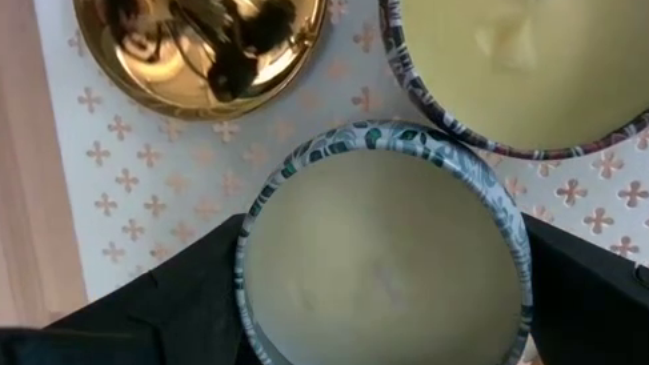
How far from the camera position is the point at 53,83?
0.13m

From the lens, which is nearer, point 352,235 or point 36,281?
point 352,235

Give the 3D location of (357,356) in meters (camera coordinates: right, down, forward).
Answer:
(0.007, 0.036, 0.092)

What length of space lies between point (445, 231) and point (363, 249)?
0.02 meters

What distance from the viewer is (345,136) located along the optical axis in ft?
0.26

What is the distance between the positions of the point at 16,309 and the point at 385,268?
0.36 meters

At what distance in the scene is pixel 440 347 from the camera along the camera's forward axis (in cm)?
8.8

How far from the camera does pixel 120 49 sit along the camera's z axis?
4.32 inches

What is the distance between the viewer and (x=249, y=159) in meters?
0.13

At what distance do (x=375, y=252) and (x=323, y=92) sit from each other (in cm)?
5.0

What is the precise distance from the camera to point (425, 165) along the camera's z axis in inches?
3.08

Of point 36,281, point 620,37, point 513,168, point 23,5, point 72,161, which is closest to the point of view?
point 620,37

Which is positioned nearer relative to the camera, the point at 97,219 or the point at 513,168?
the point at 513,168

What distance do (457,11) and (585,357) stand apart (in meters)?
0.07

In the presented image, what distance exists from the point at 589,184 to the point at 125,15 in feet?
0.41

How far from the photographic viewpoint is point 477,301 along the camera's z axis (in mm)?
84

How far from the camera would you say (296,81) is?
0.384ft

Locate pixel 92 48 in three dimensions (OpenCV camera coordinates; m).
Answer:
(-0.058, -0.034, 0.111)

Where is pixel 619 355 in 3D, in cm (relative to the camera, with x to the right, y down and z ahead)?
(4.7, 2.7, 6.7)

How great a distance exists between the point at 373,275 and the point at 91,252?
10.2cm

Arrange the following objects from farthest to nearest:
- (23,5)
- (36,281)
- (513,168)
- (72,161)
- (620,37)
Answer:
(36,281) > (23,5) > (72,161) > (513,168) > (620,37)

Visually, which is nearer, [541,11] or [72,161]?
[541,11]

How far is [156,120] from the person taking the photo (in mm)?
128
